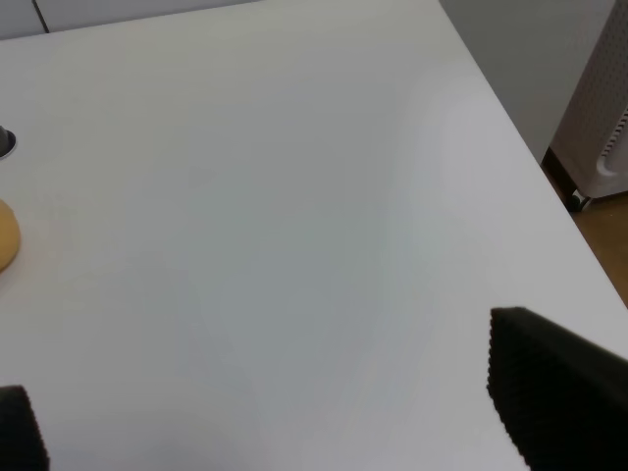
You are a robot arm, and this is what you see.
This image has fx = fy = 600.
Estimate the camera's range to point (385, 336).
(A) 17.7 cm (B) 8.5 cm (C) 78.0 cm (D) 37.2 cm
(D) 37.2 cm
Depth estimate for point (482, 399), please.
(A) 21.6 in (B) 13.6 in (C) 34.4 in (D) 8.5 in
(B) 13.6 in
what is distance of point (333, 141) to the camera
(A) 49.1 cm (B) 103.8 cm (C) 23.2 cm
(A) 49.1 cm
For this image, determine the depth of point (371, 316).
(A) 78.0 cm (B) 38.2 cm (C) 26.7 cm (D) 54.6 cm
(B) 38.2 cm
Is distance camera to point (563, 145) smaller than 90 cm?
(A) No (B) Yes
(A) No
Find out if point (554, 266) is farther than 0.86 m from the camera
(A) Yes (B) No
(B) No
